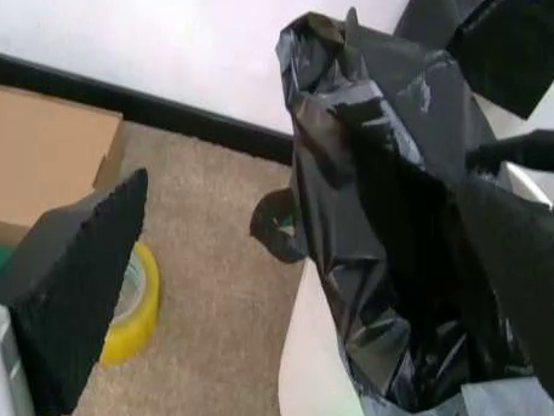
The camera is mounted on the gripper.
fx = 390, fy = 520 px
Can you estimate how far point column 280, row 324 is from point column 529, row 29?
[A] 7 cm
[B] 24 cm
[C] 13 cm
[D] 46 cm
[D] 46 cm
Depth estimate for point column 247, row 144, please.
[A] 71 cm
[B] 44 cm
[A] 71 cm
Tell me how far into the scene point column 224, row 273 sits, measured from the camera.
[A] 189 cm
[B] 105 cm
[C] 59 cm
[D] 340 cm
[C] 59 cm
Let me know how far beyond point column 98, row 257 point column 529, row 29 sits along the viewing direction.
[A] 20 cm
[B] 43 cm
[B] 43 cm
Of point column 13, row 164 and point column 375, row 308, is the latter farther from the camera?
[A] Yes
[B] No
[B] No
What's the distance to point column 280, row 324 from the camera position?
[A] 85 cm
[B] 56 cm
[B] 56 cm
